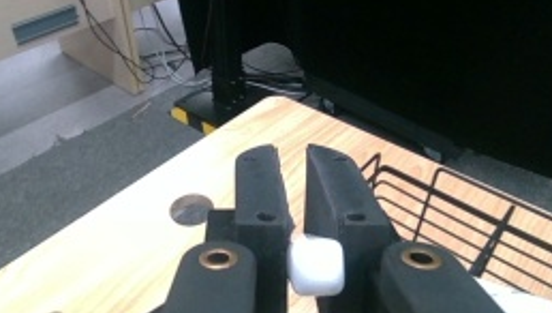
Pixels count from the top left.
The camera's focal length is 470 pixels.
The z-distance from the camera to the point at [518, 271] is 0.441 metres.
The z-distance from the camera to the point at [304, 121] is 0.654 metres.
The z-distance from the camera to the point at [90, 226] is 0.494 metres.
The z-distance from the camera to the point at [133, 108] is 1.741 metres.
